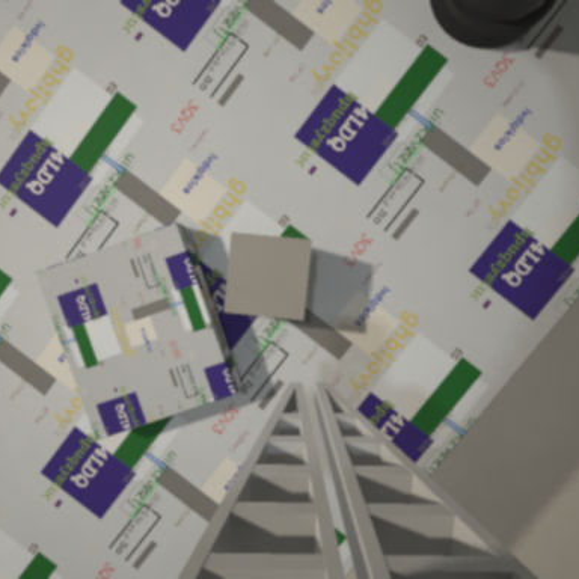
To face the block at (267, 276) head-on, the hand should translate 15 millimeters left and 23 millimeters up.
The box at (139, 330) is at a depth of 283 millimeters.
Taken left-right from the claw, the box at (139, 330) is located 109 millimeters left.
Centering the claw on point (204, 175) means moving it 65 millimeters left and 93 millimeters up.
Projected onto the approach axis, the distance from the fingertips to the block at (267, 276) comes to 121 millimeters.
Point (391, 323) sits 188 millimeters from the gripper's fingertips.
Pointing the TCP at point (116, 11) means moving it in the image up.
